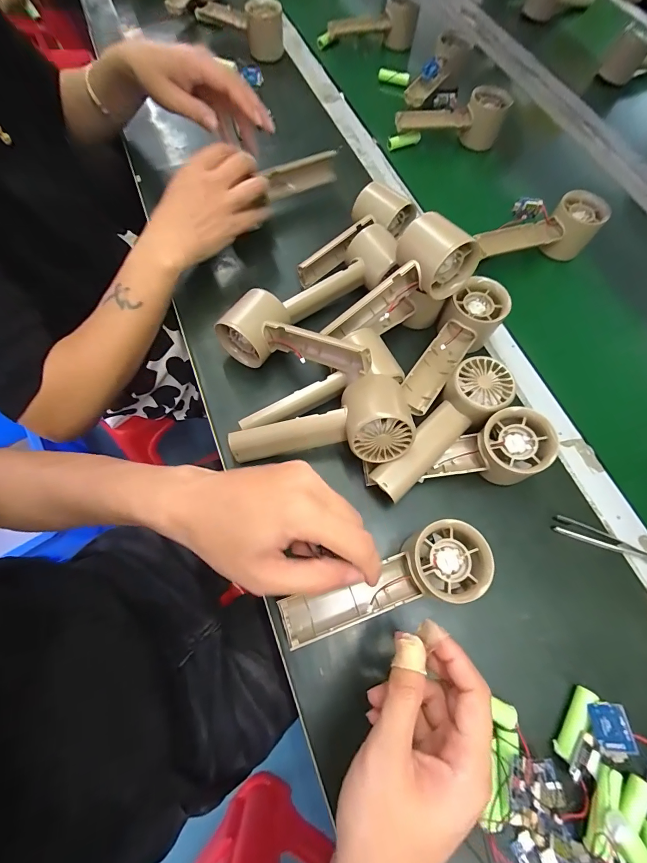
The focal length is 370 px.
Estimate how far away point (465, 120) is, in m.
0.507
